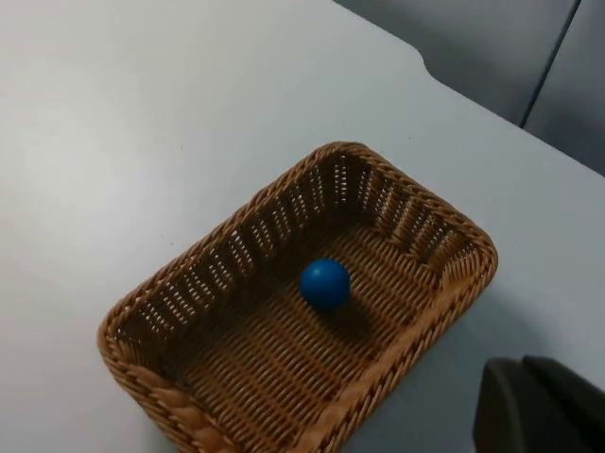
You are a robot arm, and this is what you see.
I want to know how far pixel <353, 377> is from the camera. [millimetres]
477mm.
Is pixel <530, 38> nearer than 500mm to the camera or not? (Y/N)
N.
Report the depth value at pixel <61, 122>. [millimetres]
649mm.
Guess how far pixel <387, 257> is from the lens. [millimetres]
541mm.
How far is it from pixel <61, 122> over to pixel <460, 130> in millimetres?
446mm.
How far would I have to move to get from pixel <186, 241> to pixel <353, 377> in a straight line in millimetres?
210mm.
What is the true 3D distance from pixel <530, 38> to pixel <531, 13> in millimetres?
28mm.
